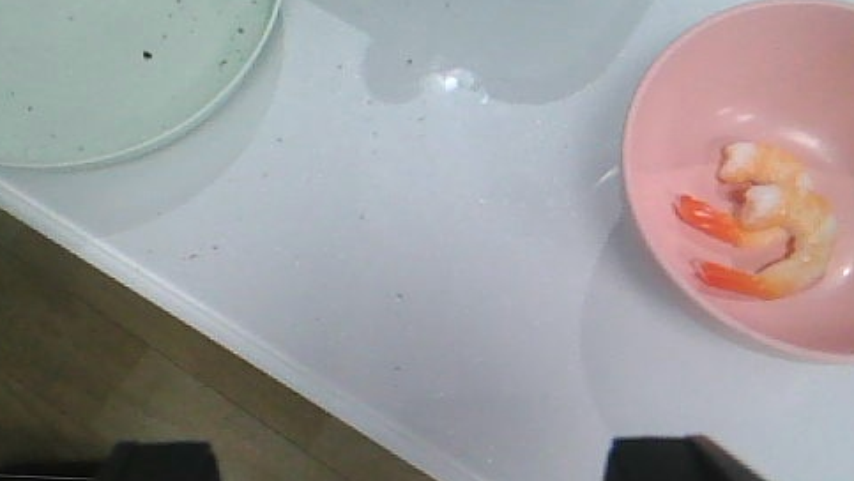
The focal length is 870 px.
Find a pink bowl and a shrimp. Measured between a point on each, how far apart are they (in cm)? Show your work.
Pink bowl: pixel (835, 82), depth ≈ 33.4 cm
Shrimp: pixel (780, 209), depth ≈ 32.9 cm
Gap in the image plane ≈ 5.4 cm
Depth gap = 33.4 − 32.9 = 0.5 cm
Total distance = √(gap in the image plane² + depth gap²) = √(5.4² + 0.5²) = 5.4 cm
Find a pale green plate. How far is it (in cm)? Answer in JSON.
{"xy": [46, 15], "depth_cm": 38.3}
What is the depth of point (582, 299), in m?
0.346
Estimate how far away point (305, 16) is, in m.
0.385
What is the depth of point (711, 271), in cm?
33.3
